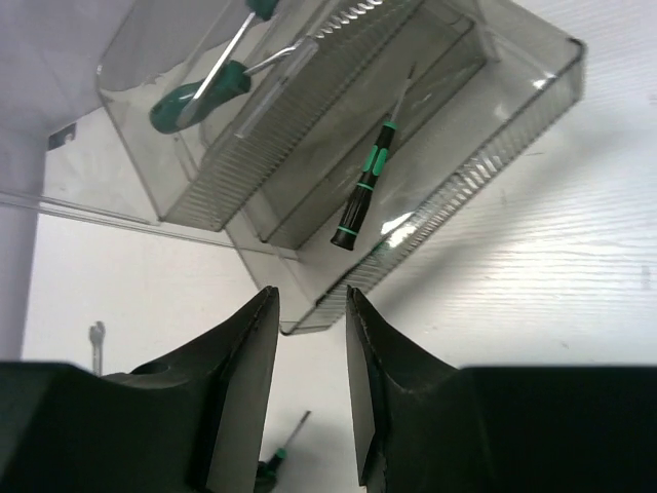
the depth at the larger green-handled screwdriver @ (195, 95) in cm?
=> approx. 30.4 cm
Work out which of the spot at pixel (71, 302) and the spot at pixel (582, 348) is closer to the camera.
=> the spot at pixel (582, 348)
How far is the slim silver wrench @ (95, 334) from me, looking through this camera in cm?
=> approx. 59.5 cm
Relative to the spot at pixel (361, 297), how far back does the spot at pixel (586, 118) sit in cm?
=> approx. 14.7 cm
